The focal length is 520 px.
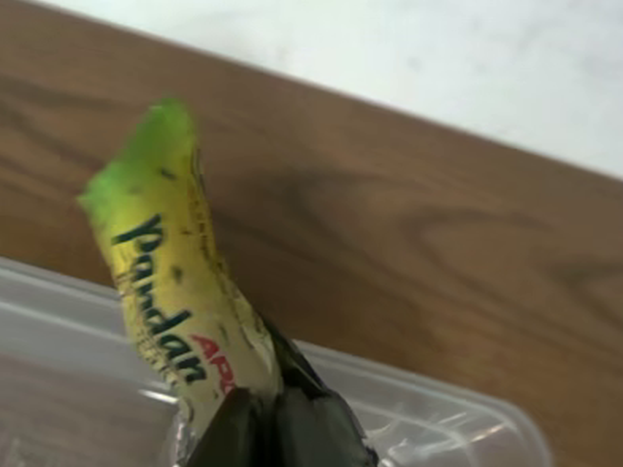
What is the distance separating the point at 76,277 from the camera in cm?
27.5

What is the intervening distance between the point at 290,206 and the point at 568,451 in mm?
211

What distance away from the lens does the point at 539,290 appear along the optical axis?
1.134 ft

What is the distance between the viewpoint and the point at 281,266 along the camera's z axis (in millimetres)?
309

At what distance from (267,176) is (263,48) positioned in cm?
10.4

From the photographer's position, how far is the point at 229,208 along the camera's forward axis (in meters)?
0.320

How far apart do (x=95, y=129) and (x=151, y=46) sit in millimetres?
88

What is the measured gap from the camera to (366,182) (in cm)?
35.5

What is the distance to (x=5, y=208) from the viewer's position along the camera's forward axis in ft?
0.934

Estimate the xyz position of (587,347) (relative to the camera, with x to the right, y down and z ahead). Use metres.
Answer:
(0.170, 0.071, 0.333)

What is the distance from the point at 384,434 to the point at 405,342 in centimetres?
5.6

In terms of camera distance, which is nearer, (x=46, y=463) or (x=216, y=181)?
(x=46, y=463)

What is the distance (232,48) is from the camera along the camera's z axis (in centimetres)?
37.8

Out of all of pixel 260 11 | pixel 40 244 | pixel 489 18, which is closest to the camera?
pixel 40 244

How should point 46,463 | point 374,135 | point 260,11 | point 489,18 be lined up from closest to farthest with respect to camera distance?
point 46,463
point 489,18
point 260,11
point 374,135

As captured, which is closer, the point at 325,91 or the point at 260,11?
the point at 260,11

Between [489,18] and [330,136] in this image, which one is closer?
[489,18]

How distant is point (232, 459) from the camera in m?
0.065

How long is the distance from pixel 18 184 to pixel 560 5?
337 millimetres

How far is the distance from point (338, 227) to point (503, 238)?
11.5cm

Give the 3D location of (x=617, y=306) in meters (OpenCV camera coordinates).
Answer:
(0.200, 0.048, 0.354)

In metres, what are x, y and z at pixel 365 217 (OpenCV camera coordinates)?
(0.034, -0.010, 0.341)

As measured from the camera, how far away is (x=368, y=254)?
0.328m
